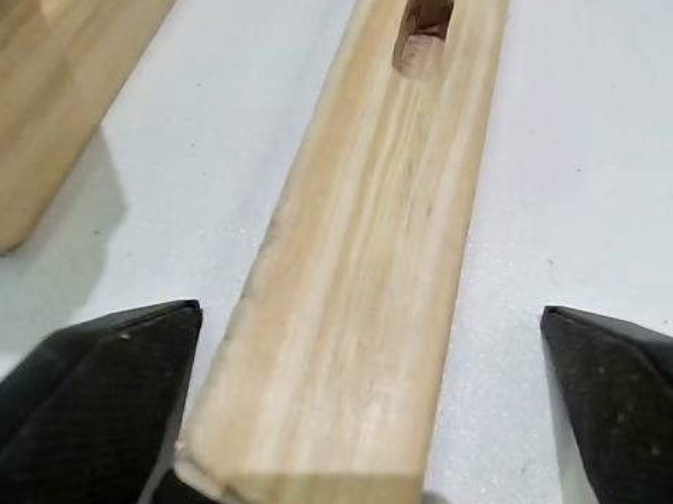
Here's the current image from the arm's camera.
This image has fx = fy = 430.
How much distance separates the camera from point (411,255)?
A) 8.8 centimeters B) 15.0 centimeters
A
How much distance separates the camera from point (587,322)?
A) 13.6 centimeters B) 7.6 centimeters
B
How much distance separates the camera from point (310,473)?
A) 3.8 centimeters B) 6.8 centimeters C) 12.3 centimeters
B
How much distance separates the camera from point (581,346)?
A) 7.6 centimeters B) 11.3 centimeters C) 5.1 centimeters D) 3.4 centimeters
A
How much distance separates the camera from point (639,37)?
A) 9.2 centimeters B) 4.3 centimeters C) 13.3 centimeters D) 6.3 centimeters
C
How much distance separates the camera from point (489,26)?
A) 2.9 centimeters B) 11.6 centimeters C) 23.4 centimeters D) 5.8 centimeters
B
